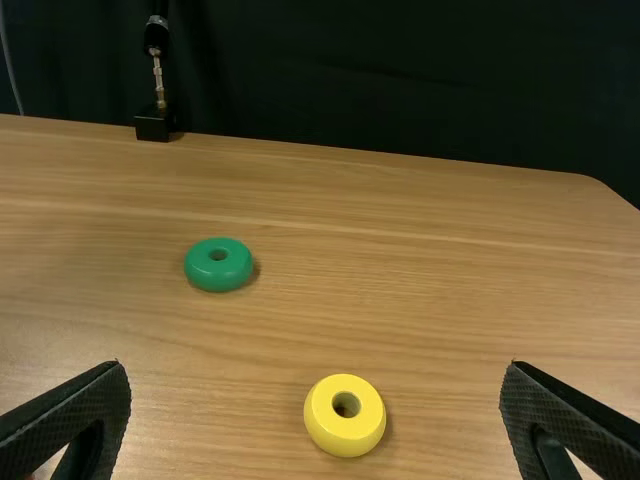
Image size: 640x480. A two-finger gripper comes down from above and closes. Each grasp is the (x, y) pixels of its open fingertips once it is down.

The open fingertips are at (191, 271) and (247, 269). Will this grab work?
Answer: No

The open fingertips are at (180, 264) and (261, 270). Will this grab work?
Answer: Yes

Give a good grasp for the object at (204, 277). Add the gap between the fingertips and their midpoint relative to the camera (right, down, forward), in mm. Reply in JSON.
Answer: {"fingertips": [[172, 273], [265, 267]], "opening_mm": 78, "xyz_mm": [-81, 25, 336]}

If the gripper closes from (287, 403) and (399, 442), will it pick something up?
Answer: Yes

